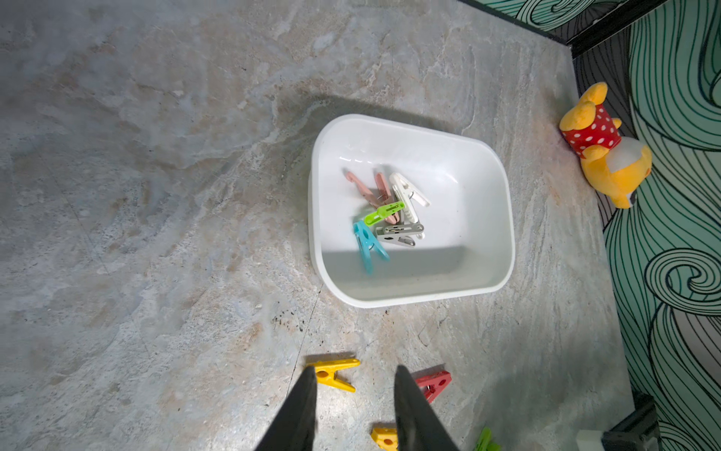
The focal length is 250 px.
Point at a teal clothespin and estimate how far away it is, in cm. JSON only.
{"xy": [369, 243], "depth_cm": 28.5}
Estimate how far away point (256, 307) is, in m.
0.24
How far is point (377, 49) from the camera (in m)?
0.34
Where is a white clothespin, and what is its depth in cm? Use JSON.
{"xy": [406, 191], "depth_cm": 29.8}
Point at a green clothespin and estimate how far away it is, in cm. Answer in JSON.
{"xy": [391, 209], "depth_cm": 29.0}
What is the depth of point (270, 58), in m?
0.28
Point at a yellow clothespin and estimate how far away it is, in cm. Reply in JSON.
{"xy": [326, 368], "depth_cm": 25.0}
